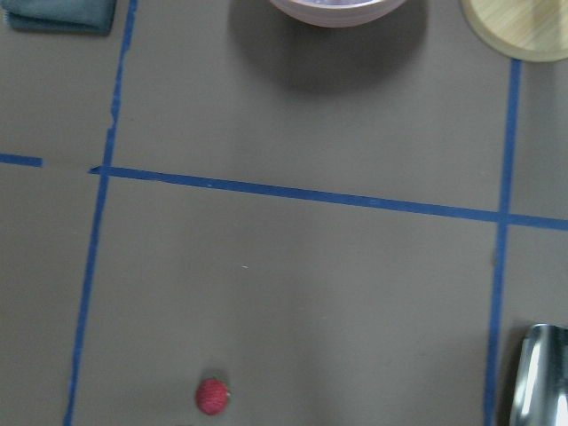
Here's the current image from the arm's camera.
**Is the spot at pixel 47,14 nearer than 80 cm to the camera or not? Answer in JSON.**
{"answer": true}

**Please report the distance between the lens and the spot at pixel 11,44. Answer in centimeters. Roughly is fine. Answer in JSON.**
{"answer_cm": 45}

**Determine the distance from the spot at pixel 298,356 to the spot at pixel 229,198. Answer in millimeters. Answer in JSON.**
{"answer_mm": 170}

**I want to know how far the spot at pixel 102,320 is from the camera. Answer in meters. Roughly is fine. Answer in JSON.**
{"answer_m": 0.42}

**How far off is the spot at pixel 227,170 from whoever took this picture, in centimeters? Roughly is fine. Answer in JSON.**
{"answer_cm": 42}

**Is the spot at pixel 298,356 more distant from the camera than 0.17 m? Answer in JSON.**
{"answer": true}

